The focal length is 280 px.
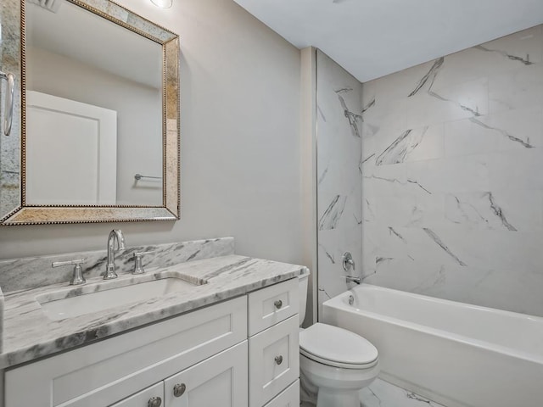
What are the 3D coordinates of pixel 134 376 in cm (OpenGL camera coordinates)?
(-35, -44, -71)

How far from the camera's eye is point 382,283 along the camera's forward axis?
2682mm

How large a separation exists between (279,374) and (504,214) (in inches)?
80.3

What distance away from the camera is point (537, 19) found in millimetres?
1896

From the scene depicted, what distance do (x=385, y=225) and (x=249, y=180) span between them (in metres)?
1.58

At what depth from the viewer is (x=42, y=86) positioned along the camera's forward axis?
1016mm

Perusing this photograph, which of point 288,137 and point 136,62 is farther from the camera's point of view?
point 288,137

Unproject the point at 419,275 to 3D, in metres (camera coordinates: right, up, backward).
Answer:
(1.30, -0.63, -2.47)

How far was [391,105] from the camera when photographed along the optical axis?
2664 mm

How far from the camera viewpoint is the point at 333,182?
93.9 inches

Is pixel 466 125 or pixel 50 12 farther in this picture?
pixel 466 125

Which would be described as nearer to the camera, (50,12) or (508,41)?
(50,12)

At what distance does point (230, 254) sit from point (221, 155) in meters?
0.57

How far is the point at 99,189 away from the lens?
1.15 m

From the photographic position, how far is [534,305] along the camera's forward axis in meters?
1.97

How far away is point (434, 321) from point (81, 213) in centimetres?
250

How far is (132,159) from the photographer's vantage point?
1256mm

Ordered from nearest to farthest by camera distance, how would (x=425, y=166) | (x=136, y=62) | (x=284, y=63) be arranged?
(x=136, y=62), (x=284, y=63), (x=425, y=166)

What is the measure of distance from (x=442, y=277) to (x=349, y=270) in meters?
0.75

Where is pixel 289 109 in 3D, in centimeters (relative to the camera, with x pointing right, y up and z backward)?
(14, 70, -211)

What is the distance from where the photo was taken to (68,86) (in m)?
1.08

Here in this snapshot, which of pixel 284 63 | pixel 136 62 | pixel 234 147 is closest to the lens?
pixel 136 62

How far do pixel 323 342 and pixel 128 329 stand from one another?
1268mm
